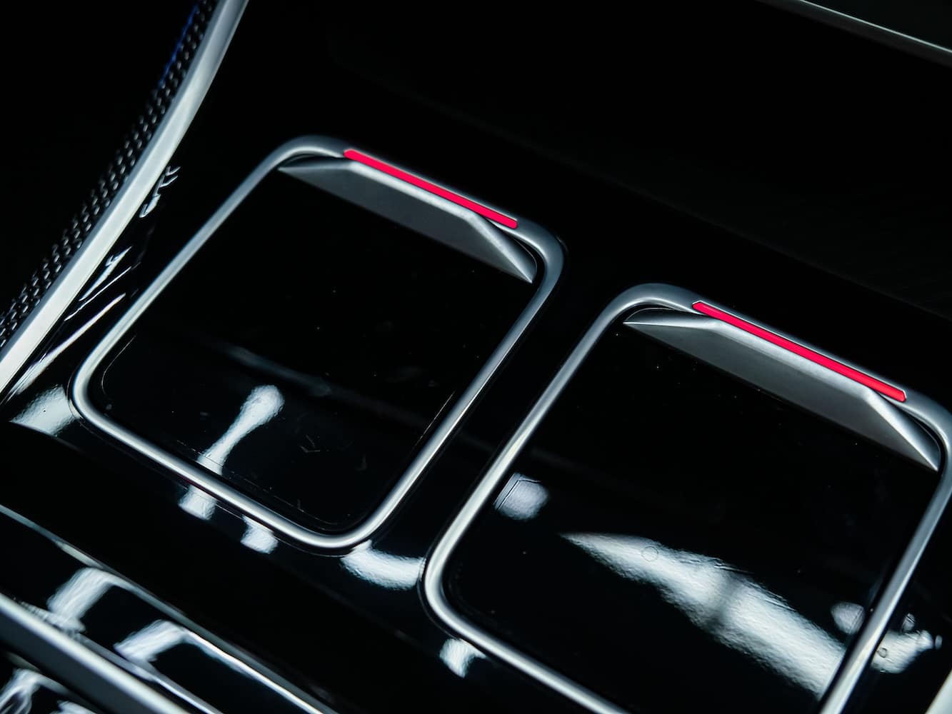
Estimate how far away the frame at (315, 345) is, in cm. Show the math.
Opposite edges: (424, 178), (203, 491)
Physical span ≈ 9.7 cm
Span in pixels = √((424 − 203)² + (491 − 178)²) = 383 px
Focal length ≈ 1280 px
Depth = focal length × physical span / span in pixels = 1280 × 9.7 / 383 = 32.4 cm
